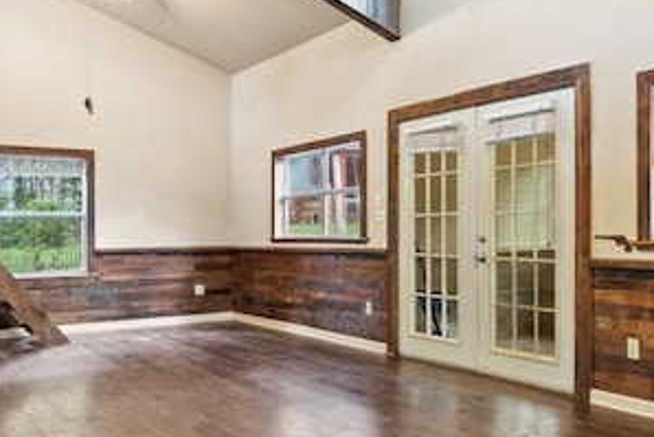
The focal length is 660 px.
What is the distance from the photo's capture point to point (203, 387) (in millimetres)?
4537

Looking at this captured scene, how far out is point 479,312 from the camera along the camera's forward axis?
191 inches

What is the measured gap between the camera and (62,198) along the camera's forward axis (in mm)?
7068

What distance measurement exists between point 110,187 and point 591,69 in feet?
17.0

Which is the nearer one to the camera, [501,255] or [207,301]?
[501,255]

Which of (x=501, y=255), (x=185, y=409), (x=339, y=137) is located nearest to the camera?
(x=185, y=409)

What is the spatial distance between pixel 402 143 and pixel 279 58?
2.27 metres

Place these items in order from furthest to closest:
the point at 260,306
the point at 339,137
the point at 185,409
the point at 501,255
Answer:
the point at 260,306, the point at 339,137, the point at 501,255, the point at 185,409

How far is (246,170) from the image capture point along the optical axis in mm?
7763

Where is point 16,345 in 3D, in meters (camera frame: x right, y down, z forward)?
(-2.91, 1.20, 6.26)

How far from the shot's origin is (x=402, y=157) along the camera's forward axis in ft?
18.2

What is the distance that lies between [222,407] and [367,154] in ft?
9.13

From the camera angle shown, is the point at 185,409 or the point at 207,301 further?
the point at 207,301

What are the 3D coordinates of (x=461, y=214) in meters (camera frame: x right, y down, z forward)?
(1.05, -0.03, 5.01)

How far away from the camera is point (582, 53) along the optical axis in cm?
409

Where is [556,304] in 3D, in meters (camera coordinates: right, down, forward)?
(1.51, 0.56, 4.25)

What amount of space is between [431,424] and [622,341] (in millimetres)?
1268

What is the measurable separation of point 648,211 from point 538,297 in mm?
1007

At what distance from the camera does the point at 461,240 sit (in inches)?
197

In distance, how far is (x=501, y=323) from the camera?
15.5 ft

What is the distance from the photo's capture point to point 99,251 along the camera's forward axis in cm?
716

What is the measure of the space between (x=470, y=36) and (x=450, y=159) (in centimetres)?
93

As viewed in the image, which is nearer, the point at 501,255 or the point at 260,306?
the point at 501,255
